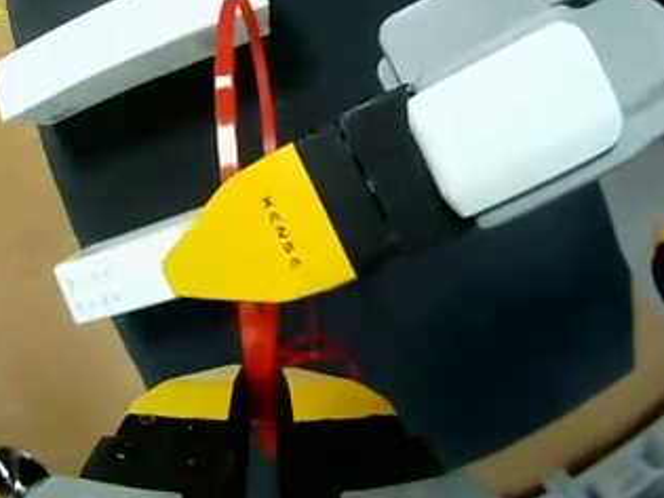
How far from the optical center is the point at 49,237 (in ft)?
3.932

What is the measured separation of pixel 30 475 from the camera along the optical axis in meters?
1.391

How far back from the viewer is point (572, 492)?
1.499 metres

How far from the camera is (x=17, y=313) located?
1243 millimetres

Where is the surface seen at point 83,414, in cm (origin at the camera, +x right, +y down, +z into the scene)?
(-85.6, 63.4, 135.4)

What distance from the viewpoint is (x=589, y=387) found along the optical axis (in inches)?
23.88

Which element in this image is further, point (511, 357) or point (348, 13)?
point (511, 357)

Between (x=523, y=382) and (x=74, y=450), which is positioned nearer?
(x=523, y=382)

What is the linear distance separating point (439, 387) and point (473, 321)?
9.8cm

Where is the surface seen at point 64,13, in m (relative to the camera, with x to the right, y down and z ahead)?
(-0.312, -0.271, 0.403)

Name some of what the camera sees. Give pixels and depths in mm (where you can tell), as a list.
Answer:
- tape (254, 336)
- longer box (129, 49): 330 mm

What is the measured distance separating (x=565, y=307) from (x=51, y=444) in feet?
5.724

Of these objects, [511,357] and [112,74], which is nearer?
[112,74]

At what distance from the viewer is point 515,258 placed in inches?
21.22

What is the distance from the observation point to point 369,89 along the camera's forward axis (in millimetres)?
471

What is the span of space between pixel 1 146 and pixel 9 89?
43.15 inches

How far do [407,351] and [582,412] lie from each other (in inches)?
60.32

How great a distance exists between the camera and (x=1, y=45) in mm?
1028
